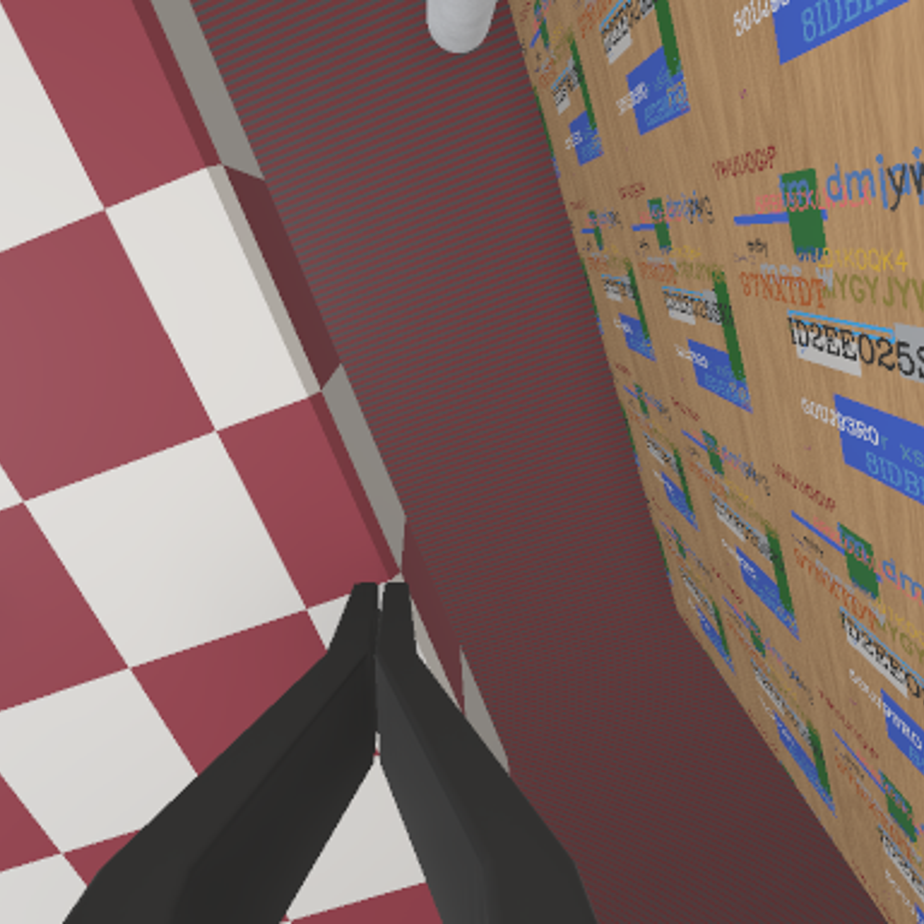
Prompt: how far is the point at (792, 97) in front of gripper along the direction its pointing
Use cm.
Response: 29.4 centimetres

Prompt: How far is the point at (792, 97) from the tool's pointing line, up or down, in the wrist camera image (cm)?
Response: 13.8 centimetres up

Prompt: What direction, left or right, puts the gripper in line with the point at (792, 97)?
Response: right

